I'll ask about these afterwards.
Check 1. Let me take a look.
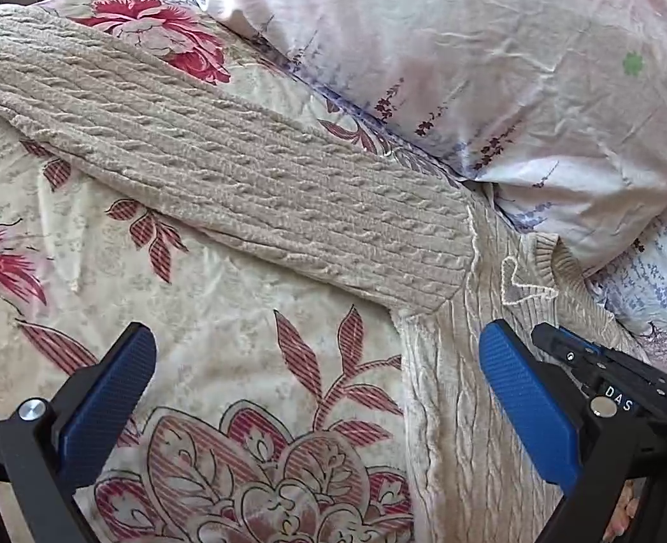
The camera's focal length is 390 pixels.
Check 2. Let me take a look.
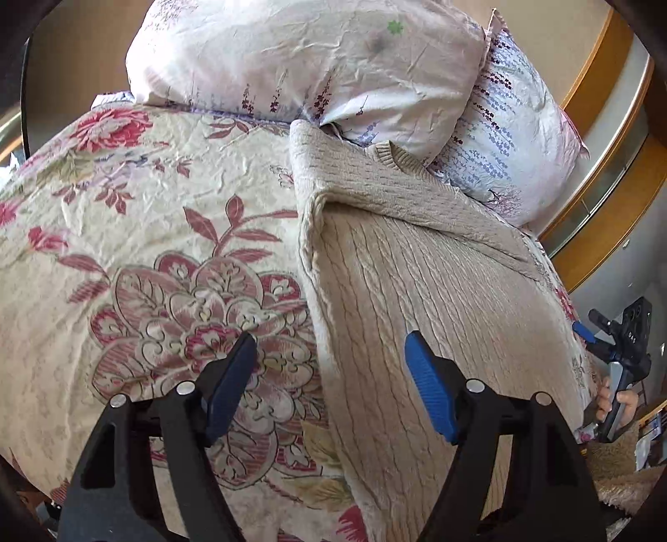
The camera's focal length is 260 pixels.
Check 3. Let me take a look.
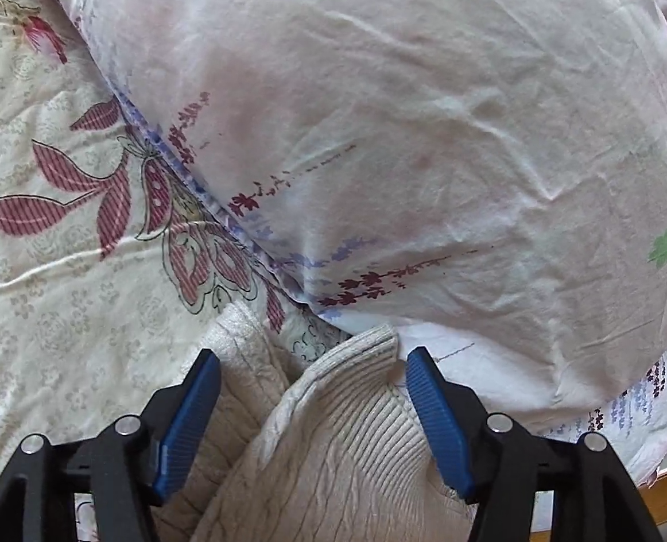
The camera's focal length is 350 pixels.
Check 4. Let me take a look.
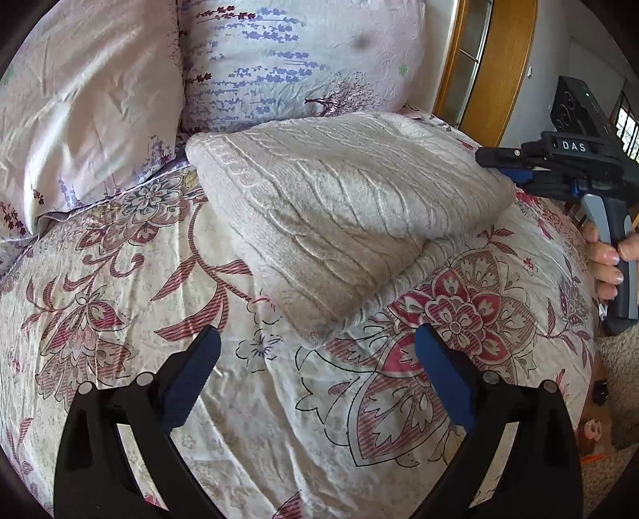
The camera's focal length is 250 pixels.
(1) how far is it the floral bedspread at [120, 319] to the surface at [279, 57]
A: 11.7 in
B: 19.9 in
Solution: A
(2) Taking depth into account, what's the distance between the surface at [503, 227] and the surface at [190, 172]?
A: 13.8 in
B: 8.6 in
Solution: A
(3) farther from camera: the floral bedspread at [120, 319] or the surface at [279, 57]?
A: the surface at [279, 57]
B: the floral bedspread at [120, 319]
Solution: A
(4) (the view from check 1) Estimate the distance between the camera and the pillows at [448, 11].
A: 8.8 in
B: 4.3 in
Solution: A
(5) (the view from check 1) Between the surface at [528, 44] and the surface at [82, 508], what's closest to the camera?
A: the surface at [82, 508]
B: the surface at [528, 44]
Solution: A
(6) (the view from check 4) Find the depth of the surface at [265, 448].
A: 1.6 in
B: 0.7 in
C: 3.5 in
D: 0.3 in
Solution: C
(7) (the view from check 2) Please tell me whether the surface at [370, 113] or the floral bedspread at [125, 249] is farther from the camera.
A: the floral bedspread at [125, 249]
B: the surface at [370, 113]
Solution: B
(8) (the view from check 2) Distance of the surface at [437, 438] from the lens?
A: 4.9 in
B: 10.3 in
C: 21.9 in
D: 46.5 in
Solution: A
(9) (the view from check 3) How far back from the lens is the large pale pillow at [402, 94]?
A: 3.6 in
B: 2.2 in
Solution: A
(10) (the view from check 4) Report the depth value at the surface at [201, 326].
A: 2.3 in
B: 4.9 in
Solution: B
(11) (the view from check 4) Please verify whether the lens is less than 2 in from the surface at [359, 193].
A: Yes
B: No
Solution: B
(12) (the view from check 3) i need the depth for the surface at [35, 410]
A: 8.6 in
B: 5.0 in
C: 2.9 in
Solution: C
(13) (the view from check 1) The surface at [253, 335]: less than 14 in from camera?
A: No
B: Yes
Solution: B
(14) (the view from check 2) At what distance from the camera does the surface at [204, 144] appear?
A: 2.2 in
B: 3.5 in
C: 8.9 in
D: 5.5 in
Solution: C
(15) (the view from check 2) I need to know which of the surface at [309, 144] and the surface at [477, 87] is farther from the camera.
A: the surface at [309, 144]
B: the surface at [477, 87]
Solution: B
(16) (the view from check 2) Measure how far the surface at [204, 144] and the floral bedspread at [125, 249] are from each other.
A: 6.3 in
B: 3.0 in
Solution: A
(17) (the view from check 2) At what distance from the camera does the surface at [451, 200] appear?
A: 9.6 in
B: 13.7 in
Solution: B
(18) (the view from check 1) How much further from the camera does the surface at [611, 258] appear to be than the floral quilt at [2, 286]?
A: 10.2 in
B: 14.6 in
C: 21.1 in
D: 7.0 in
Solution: A
